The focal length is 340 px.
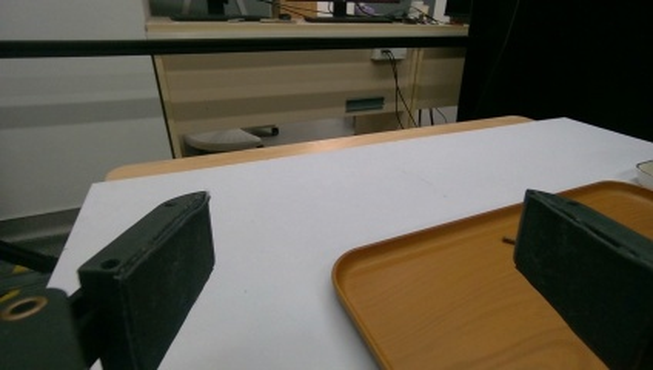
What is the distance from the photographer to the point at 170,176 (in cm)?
39.7

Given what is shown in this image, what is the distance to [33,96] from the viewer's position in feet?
3.547

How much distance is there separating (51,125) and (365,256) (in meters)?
1.329

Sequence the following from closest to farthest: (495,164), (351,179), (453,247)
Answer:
(453,247) → (351,179) → (495,164)

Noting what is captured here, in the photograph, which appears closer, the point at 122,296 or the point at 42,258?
the point at 122,296

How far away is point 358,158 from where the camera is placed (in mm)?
458

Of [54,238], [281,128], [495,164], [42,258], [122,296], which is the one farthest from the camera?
[281,128]

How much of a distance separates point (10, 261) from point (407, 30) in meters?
1.583

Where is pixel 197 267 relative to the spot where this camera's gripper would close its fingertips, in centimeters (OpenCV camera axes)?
(-4.3, 1.4, -2.8)

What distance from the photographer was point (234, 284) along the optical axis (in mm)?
246

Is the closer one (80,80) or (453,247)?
(453,247)

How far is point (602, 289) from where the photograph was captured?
0.070 meters

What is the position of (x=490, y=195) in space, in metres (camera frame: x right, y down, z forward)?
(0.183, 0.011, 0.374)

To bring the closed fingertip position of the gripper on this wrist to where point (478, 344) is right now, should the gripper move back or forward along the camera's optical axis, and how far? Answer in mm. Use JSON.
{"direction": "forward", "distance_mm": 89}

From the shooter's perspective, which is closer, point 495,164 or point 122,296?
point 122,296

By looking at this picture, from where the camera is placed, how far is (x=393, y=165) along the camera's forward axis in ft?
1.442

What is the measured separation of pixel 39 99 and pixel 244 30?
28.15 inches

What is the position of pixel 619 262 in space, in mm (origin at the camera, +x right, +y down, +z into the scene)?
(58, 15, 65)

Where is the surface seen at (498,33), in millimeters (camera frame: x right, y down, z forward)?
(658, -583, 1275)

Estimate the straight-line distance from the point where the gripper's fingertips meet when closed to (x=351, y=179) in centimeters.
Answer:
28.9

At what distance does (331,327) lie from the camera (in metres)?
0.214

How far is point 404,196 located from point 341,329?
0.623 feet

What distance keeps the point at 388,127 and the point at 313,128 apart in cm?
72.8

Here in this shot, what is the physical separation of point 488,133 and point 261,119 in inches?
42.31

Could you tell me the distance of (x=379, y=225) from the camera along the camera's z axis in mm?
318

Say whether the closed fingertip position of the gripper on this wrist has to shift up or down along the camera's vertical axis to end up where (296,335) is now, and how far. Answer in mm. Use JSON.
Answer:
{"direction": "down", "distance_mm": 87}

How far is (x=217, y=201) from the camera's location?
1.155 feet
